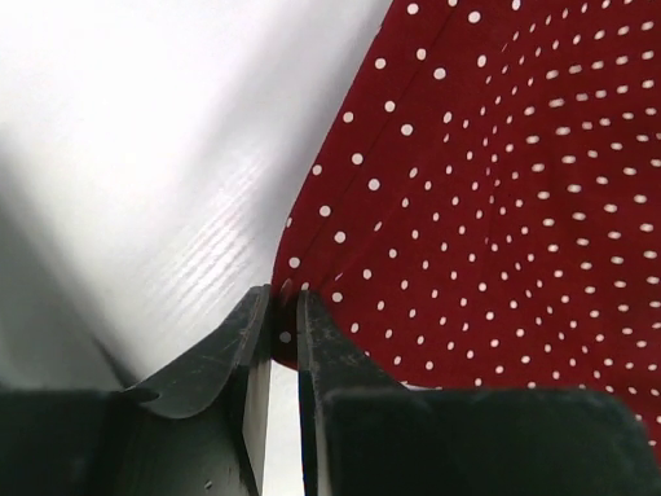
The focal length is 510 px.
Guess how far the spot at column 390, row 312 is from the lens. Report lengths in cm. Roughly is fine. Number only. 20
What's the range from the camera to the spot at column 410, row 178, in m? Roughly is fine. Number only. 0.19
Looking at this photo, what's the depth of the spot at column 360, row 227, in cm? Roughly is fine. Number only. 19
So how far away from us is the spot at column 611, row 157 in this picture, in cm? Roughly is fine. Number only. 22
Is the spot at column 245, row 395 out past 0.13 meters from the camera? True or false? False.
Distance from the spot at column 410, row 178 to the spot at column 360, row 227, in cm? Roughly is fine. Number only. 3
